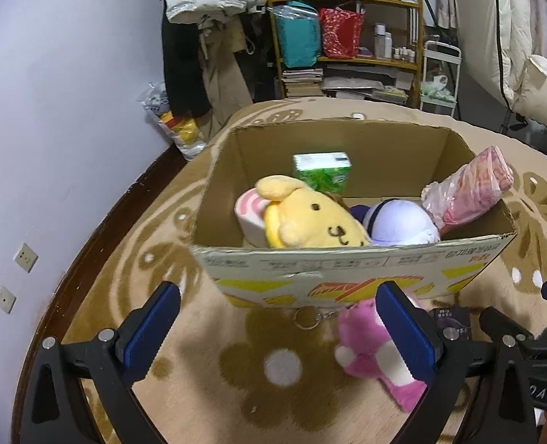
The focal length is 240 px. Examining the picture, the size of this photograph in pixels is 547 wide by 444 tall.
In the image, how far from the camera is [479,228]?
0.157 m

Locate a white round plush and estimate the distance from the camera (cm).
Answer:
[402, 222], 17.3 cm

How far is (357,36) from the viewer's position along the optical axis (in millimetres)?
782

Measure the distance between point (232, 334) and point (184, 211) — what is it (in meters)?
0.194

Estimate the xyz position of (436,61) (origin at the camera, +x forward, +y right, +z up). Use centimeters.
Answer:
(82.0, 85.1, 83.7)

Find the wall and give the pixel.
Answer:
(49,117)

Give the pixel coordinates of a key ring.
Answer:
[307, 317]

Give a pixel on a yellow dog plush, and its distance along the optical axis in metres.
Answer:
(313, 222), 0.160 metres

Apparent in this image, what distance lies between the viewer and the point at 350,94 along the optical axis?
1010 millimetres

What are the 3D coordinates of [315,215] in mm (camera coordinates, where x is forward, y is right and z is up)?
(162, 28, 4)

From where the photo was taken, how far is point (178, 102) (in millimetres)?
904

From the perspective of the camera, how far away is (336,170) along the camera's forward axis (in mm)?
218

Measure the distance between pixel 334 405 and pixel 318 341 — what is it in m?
0.062

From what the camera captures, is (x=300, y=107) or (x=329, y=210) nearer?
(x=329, y=210)

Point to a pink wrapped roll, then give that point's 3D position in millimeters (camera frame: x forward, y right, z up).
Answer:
[472, 191], at (144, 162, 24)

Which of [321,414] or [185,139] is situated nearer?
[321,414]

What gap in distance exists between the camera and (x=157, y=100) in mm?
892

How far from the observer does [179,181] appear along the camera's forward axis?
1.269ft

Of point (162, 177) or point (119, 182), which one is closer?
point (119, 182)

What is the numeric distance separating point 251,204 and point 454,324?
0.224m

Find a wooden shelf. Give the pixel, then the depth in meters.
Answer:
(385, 62), 0.841 meters

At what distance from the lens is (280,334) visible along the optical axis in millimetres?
200
